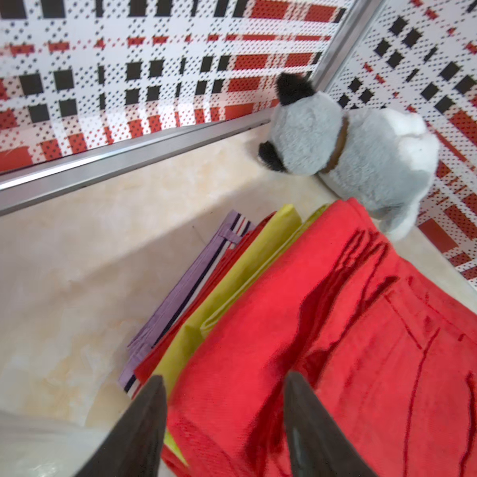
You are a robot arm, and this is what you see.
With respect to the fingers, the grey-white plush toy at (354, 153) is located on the right.
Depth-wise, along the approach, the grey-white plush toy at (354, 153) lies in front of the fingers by 31.1 cm.
